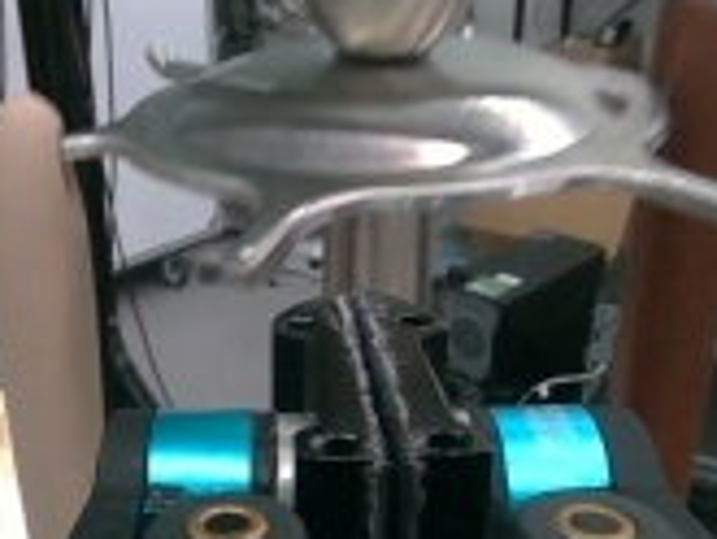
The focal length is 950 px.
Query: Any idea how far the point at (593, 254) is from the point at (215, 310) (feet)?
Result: 3.6 ft
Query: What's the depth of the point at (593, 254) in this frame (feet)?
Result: 6.5 ft
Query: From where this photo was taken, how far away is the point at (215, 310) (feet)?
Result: 8.6 ft
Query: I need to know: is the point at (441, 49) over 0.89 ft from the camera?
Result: no
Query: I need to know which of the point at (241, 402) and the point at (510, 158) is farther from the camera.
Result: the point at (241, 402)
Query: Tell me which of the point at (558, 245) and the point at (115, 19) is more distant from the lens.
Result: the point at (115, 19)
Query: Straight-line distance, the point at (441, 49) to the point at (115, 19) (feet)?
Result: 8.2 ft
